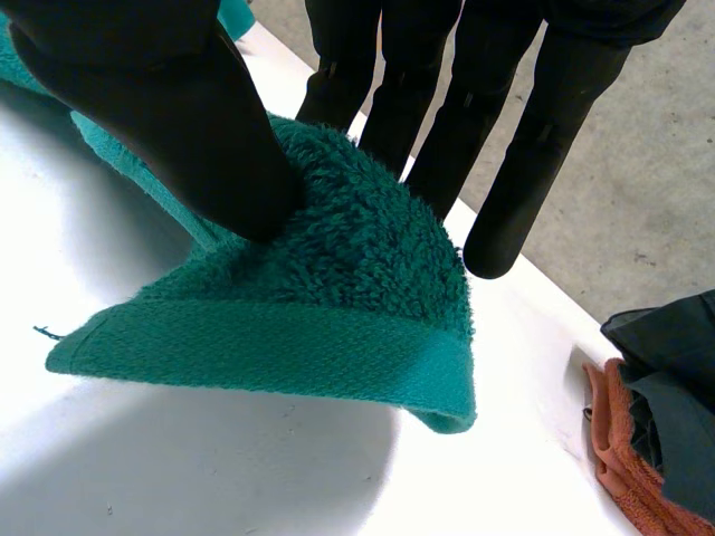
Tell me which of the surface at 599,122 and the surface at 28,379 is more distant from the lens. the surface at 599,122
Is the surface at 709,369 at less than 5.8 inches from the camera? Return a boolean. false
how far away is the surface at 499,421 from the camera in this shot ~11.7 inches
